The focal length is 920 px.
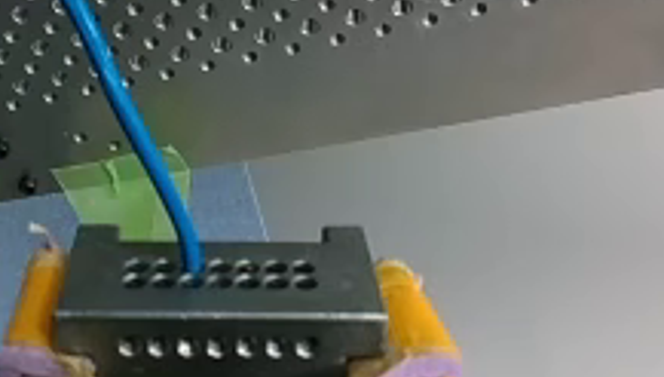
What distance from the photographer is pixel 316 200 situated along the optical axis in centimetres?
82.1

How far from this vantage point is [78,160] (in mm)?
464

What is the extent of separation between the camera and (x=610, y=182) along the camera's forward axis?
836 mm

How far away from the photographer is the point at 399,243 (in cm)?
83.4

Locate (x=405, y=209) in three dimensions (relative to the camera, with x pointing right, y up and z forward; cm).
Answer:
(6.4, -1.9, 82.9)

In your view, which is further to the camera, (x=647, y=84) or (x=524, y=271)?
(x=524, y=271)

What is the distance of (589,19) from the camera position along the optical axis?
405 mm

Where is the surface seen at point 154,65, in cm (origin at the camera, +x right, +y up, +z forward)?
(-8.1, 5.6, 41.5)

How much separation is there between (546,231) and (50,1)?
0.563 m

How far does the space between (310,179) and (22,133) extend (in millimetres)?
395

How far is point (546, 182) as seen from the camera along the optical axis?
0.833 meters

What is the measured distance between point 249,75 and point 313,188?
15.77 inches

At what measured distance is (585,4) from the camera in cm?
39.9

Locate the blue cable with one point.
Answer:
[78,19]

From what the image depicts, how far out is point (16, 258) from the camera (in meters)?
0.629

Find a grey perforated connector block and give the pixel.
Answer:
(215, 338)

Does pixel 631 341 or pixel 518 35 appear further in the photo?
pixel 631 341

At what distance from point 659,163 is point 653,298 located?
11.5 centimetres
